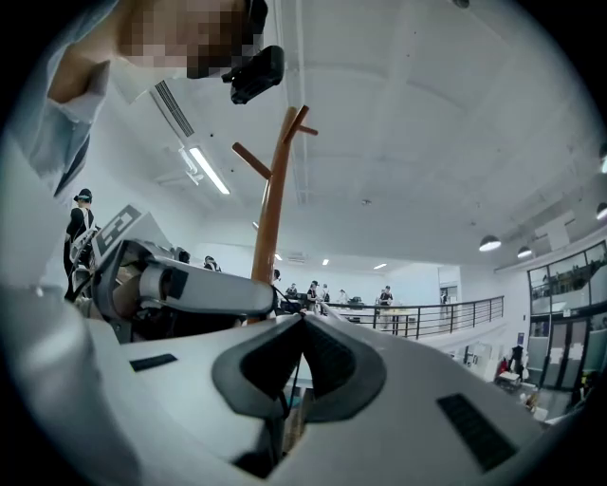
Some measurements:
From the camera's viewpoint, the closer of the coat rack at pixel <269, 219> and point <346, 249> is the coat rack at pixel <269, 219>.
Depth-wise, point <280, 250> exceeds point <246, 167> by 84 cm.
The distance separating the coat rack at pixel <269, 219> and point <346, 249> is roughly 321 cm.
